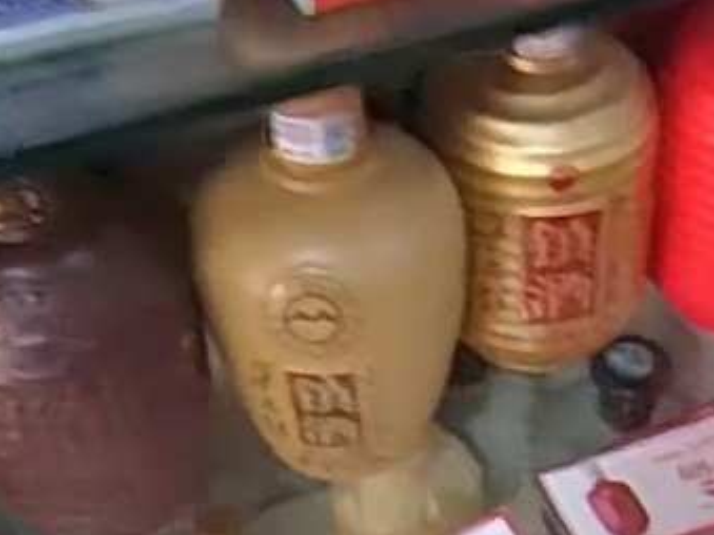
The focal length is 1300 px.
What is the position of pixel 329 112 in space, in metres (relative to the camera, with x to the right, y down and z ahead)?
(-0.008, -0.048, 0.413)

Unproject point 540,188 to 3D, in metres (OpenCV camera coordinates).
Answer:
(0.065, -0.028, 0.458)

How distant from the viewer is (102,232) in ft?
1.363

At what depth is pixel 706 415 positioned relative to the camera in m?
0.515

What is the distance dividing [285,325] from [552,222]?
0.106 metres

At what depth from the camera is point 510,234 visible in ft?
1.549

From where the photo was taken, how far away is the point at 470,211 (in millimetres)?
474

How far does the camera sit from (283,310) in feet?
1.388

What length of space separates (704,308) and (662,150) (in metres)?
0.083

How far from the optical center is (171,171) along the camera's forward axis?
442 millimetres

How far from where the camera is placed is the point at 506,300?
492 millimetres

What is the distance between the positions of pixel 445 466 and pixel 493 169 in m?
0.246

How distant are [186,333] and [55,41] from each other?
0.622ft

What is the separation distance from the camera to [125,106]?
0.274 m

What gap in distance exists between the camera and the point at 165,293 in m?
0.435

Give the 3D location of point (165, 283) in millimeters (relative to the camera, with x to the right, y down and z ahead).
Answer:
(-62, 6, 435)
